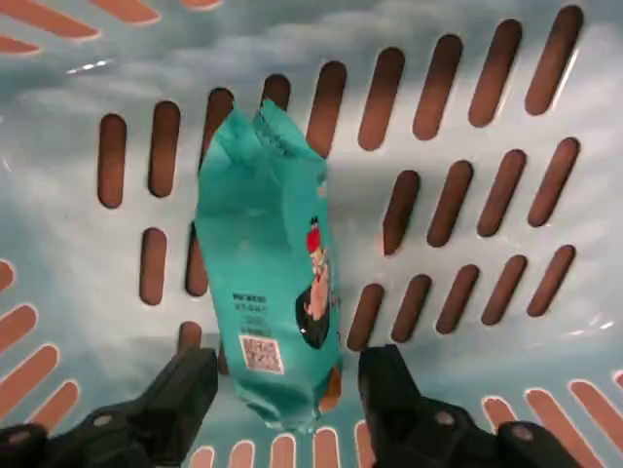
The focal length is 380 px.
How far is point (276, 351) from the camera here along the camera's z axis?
13.1 cm

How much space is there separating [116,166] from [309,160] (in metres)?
0.080

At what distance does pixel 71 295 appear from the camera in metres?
0.166

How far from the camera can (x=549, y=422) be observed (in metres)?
0.158

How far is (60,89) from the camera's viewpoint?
5.40 inches

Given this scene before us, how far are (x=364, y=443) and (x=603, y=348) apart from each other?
0.121 metres

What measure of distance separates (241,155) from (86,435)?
0.082 metres

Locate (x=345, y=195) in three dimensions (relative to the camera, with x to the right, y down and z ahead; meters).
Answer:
(0.012, -0.017, 0.154)

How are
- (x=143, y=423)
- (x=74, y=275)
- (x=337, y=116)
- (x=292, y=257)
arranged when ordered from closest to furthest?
(x=143, y=423) → (x=292, y=257) → (x=337, y=116) → (x=74, y=275)

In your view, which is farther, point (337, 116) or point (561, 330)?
point (561, 330)

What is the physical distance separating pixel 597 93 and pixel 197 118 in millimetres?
152

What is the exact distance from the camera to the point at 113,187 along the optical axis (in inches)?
5.95

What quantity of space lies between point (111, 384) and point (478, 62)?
0.695 ft

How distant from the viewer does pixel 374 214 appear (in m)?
0.157

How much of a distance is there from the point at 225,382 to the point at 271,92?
137 millimetres

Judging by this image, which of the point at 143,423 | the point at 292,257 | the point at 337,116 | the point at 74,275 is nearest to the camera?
the point at 143,423

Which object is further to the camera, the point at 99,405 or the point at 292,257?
the point at 99,405

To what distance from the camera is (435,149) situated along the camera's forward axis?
14.8 cm

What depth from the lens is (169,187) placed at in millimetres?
152

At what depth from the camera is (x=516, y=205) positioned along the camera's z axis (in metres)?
0.157

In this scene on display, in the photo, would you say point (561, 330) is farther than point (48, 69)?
Yes

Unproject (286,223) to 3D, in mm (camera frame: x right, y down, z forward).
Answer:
(-8, -4, 115)

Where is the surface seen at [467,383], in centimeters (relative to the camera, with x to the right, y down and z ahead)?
(7.4, 7.0, 18.1)
